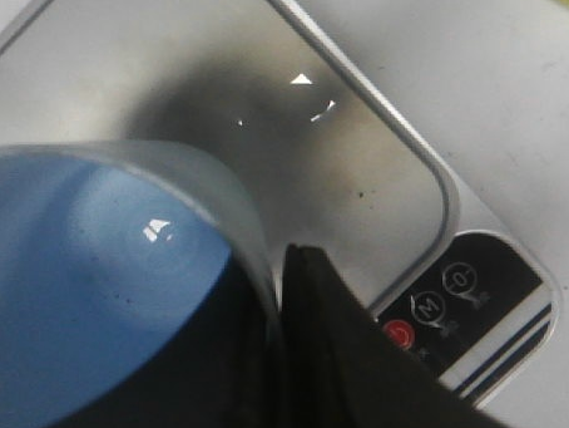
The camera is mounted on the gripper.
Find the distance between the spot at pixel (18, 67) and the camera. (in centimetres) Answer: Approximately 18.4 cm.
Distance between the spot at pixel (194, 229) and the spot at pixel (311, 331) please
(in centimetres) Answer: Approximately 10.6 cm.
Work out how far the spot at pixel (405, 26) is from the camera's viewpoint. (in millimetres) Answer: Approximately 218 mm.
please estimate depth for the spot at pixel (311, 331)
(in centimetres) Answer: Approximately 9.3 cm.
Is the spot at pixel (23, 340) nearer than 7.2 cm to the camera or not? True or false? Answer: False.
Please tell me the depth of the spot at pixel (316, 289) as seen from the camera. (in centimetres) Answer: Approximately 10.3 cm.
